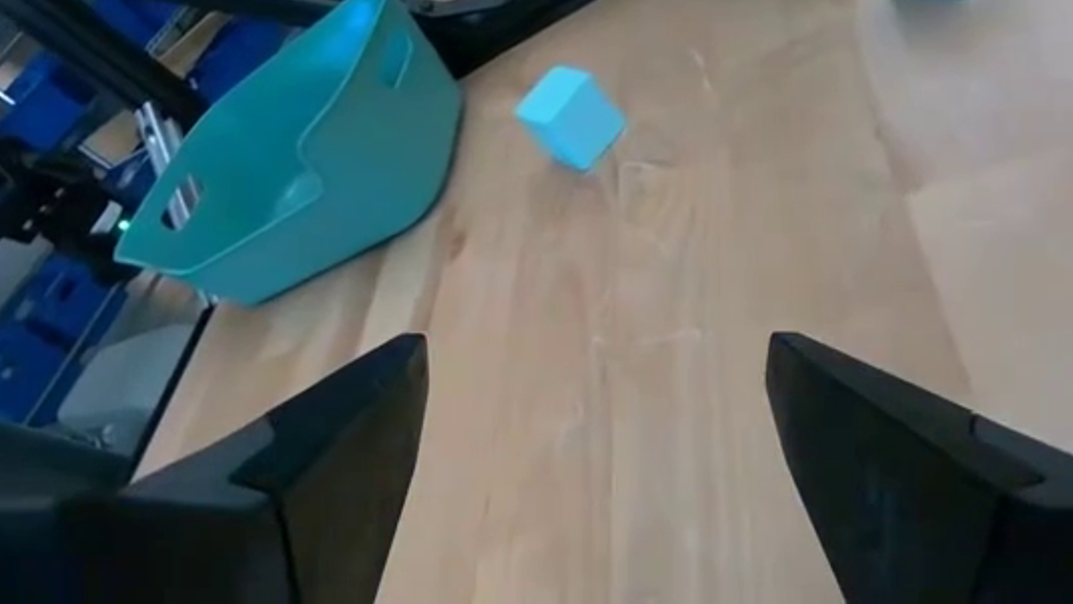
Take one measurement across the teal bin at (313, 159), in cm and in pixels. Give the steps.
Actual size: about 21.0 cm
Edge pixels: (168, 274), (443, 62)
Apparent size = sqrt((443 - 168)^2 + (274 - 62)^2) = 347 px
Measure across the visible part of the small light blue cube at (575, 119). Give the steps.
Actual size: about 4.0 cm
Edge pixels: (538, 83), (605, 149)
Apparent size = sqrt((605 - 538)^2 + (149 - 83)^2) = 94 px
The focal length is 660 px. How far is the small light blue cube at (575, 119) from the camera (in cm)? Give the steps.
Depth = focal length * actual size / apparent size = 660 * 4.0 / 94 = 28.1 cm
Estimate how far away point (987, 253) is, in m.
0.159
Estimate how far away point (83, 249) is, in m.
0.622
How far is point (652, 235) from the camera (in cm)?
23.3
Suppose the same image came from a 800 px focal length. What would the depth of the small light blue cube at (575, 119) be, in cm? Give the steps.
Depth = focal length * actual size / apparent size = 800 * 4.0 / 94 = 34.0 cm
